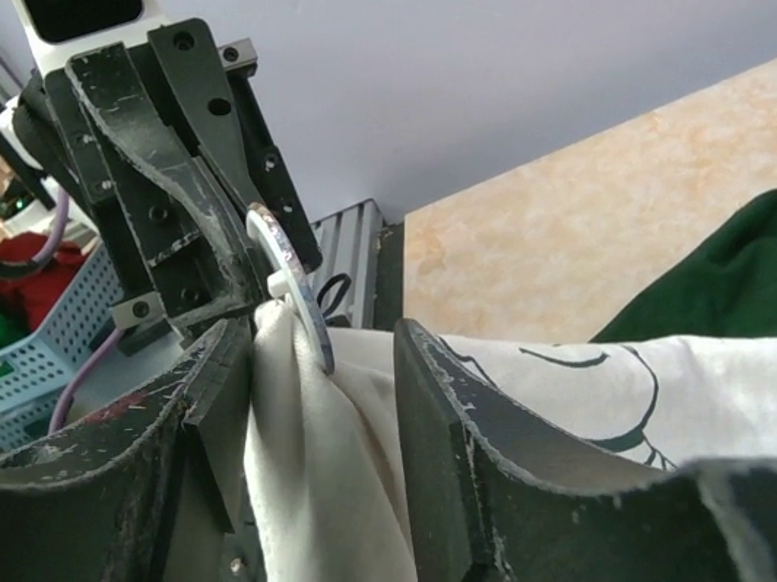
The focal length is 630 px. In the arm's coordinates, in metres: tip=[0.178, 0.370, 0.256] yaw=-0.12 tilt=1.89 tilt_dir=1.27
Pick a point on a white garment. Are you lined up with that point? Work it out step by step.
White garment: pixel (342, 521)
Spot straight below the gripper: (319, 332)
Offset right in the image ~ -0.005 m (as if seen from straight overhead; perspective puts the point's pixel right of the landing spot)
Offset up in the image ~ -0.037 m
Image right, in the arm's axes = (cos(yaw), sin(yaw)) = (cos(-0.12), sin(-0.12)) = (0.993, -0.120)
Image up, in the arm's axes = (-sin(yaw), cos(yaw)) = (0.120, 0.993)
Move = offset right * image right + offset up * image up = -0.005 * (0.993, -0.120) + (-0.037) * (0.120, 0.993) = (-0.009, -0.036) m
New position = tip + move = (0.178, 0.370) + (-0.009, -0.036) = (0.169, 0.334) m
Length of the move = sqrt((-0.009)**2 + (-0.036)**2) = 0.037 m
Lined up (within 0.02 m)? 0.037 >= 0.02, so no
